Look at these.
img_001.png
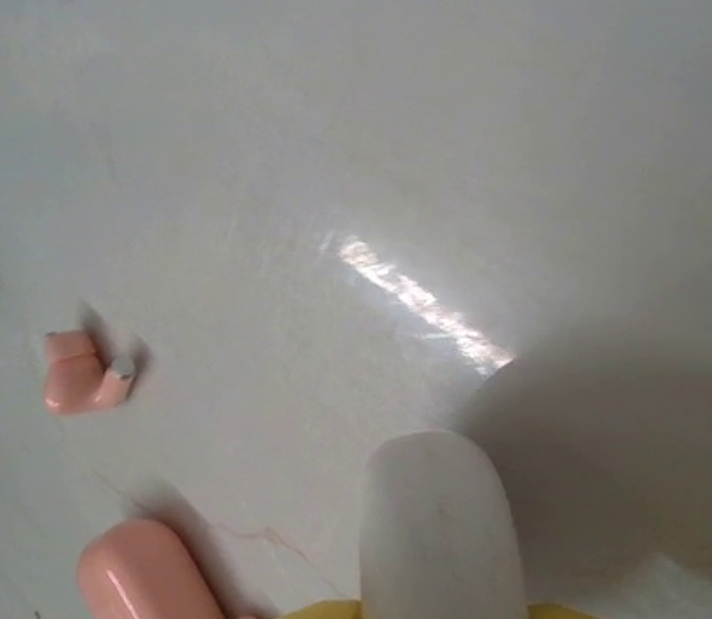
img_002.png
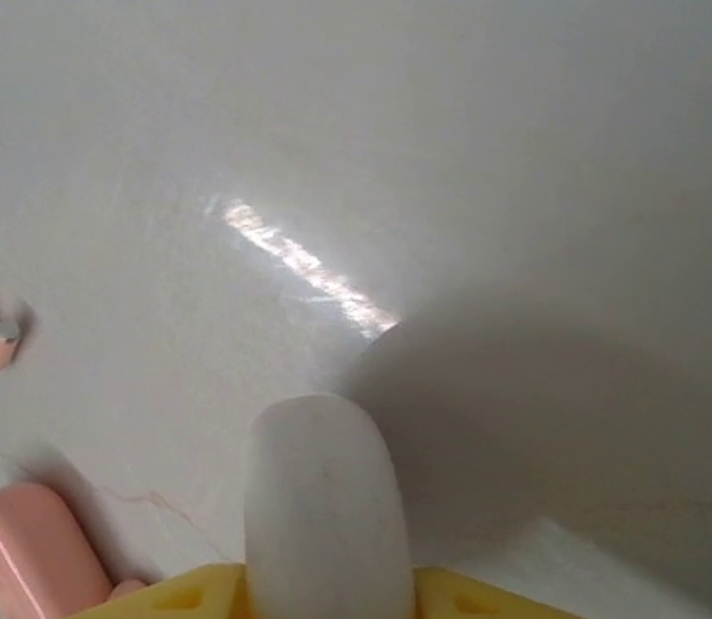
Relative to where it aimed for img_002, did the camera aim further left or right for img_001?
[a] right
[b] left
b

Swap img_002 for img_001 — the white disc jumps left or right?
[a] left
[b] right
b

